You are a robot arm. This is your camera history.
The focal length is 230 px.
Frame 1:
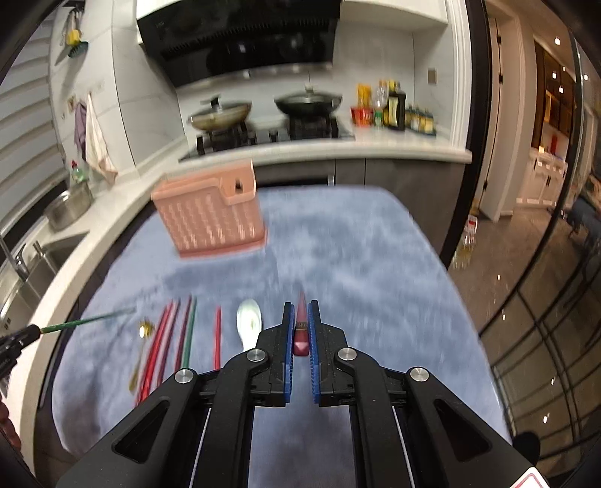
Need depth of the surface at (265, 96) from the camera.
That's 1109 millimeters.
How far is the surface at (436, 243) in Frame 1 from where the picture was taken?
Somewhere near 1134 millimeters.
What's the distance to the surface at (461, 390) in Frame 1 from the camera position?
It's roughly 186 millimeters from the lens.
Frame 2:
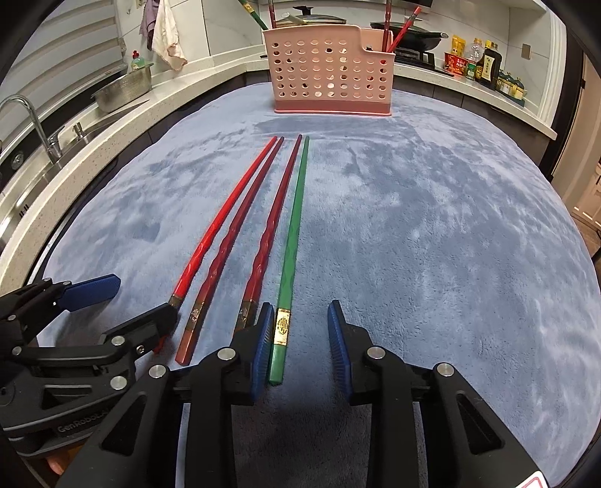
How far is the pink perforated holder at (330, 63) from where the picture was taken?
The pink perforated holder at (330, 63) sits about 244 millimeters away.
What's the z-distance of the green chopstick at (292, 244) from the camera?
Around 153 millimeters.
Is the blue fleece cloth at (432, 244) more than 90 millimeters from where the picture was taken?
yes
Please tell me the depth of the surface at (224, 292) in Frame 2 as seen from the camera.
The camera is 136 millimeters from the surface at (224, 292) in Frame 2.
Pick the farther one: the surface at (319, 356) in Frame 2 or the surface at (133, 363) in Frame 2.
The surface at (319, 356) in Frame 2 sits farther back.
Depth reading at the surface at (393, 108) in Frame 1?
Somewhere near 938 millimeters.
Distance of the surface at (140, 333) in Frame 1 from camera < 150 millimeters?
no
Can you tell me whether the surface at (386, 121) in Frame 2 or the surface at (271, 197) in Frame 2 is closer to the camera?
the surface at (271, 197) in Frame 2
